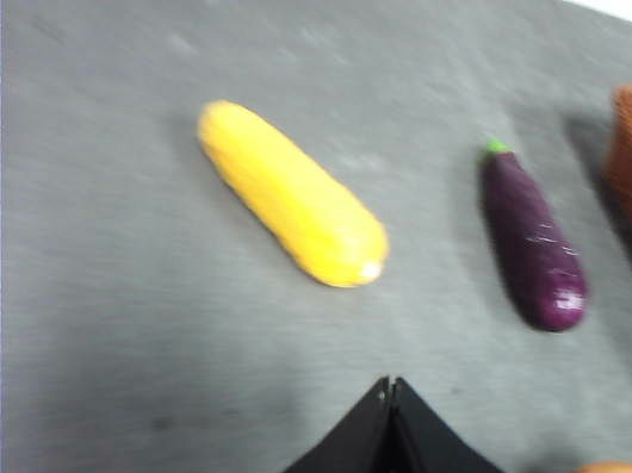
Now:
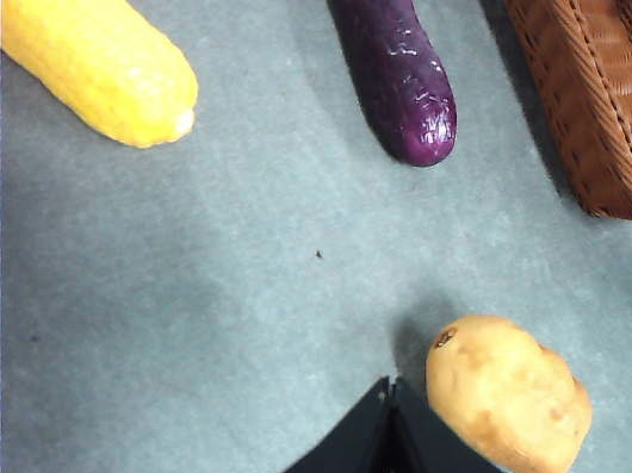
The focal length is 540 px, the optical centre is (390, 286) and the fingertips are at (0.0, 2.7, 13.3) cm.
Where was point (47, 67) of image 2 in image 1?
[284, 224]
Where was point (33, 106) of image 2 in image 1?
[265, 253]
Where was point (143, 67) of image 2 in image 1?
[350, 228]
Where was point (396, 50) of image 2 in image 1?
[533, 237]
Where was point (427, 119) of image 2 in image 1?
[558, 288]
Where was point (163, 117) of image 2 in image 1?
[358, 262]
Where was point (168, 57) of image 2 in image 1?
[368, 224]
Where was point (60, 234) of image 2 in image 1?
[267, 339]
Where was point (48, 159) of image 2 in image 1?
[268, 288]
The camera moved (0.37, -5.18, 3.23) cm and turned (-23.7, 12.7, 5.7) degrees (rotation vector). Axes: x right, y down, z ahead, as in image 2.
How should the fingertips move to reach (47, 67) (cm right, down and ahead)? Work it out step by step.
Match in image 1: (284, 224)
Lens distortion: small
Corrected for the turn = (284, 224) rotated by (23.7, -12.7, -5.7) degrees = (102, -25)
Disparity in y = -25 - 67 = -92 px
Pixels from centre = -25 - 286 = -311 px
Depth = (focal length × move down - pixels from centre × move ahead) / disparity = (540 × (-5.18) - (-311) × 3.23) / (-92) = (-2797.2 - (-1004.53)) / (-92) = -1792.67 / (-92) = 19.5 cm
Right of the camera = (x - centre x) × depth / focal length = (47 - 390) × 19.5 / 540 = -12.4 cm
Down from the camera = (y - centre y) × depth / focal length = (67 - 286) × 19.5 / 540 = -7.9 cm
Offset = (right, down, depth) - fingertips = (-12.4, -7.9, 19.5) - (0.0, 2.7, 13.3) = (-12.4, -10.6, 6.2) cm
If I closed now, would that point be between the fingertips? no
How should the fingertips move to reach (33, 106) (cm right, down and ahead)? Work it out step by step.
Match in image 1: (265, 253)
Lens distortion: small
Corrected for the turn = (265, 253) rotated by (23.7, -12.7, -5.7) degrees = (87, 17)
Disparity in y = 17 - 106 = -89 px
Pixels from centre = 17 - 286 = -269 px
Depth = (focal length × move down - pixels from centre × move ahead) / disparity = (540 × (-5.18) - (-269) × 3.23) / (-89) = (-2797.2 - (-868.87)) / (-89) = -1928.33 / (-89) = 21.7 cm
Right of the camera = (x - centre x) × depth / focal length = (33 - 390) × 21.7 / 540 = -14.3 cm
Down from the camera = (y - centre y) × depth / focal length = (106 - 286) × 21.7 / 540 = -7.2 cm
Offset = (right, down, depth) - fingertips = (-14.3, -7.2, 21.7) - (0.0, 2.7, 13.3) = (-14.3, -9.9, 8.4) cm
If I closed now, would that point be between the fingertips? no
